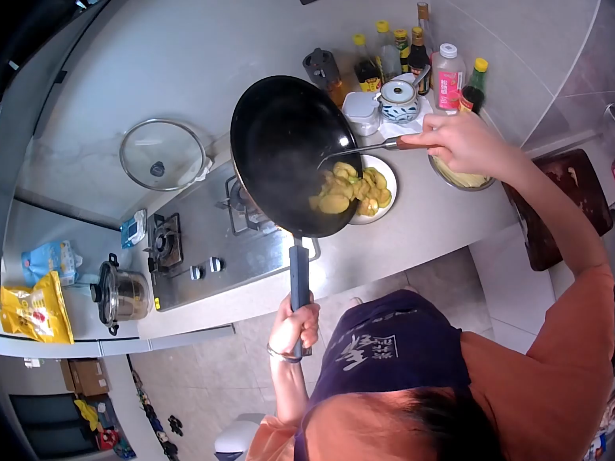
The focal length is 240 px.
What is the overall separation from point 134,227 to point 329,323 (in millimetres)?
1212

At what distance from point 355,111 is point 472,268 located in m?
1.222

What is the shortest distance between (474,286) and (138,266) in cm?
183.2

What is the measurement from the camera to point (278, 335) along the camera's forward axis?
0.329 metres

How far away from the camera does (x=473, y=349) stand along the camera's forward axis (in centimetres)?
25.4

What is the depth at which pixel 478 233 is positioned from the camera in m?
0.495

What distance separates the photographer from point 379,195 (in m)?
0.559

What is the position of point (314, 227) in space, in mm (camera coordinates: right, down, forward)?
(14, -6, 468)

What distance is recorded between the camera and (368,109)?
20.81 inches

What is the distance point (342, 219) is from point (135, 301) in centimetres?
85.8

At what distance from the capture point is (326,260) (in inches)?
23.52

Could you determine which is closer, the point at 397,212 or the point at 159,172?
the point at 397,212

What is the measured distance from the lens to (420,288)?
1.272 metres

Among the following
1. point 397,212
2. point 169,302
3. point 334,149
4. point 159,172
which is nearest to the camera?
point 334,149

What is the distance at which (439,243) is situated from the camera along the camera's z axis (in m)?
0.521

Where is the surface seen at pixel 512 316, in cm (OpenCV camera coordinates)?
(82.9, 35.3, 68.5)

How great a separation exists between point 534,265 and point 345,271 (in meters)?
0.492

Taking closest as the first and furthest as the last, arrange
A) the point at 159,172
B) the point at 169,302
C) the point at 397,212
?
the point at 397,212, the point at 159,172, the point at 169,302

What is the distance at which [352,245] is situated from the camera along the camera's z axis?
1.903 ft

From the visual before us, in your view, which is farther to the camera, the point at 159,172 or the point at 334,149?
the point at 159,172

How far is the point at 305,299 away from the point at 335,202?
242mm

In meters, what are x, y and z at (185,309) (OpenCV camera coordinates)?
(-0.439, 0.274, 0.753)
